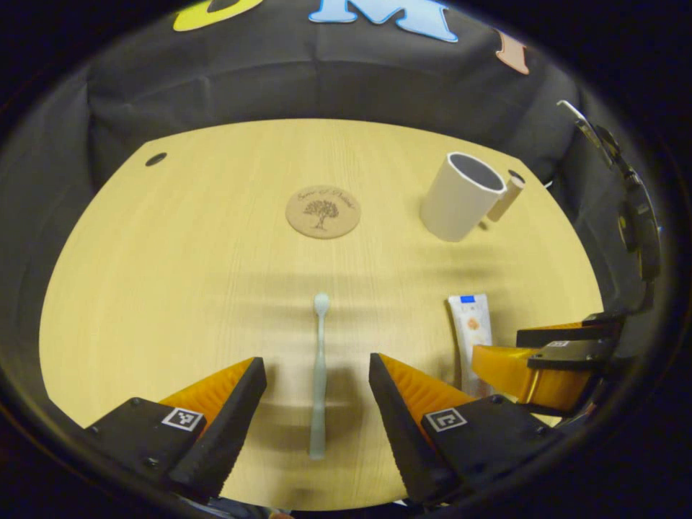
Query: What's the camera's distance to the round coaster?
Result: 27.8 cm
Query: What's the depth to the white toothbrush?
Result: 21.5 cm
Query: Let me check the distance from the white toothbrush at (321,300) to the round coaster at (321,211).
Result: 12.9 cm
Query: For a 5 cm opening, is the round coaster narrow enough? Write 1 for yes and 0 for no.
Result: 0
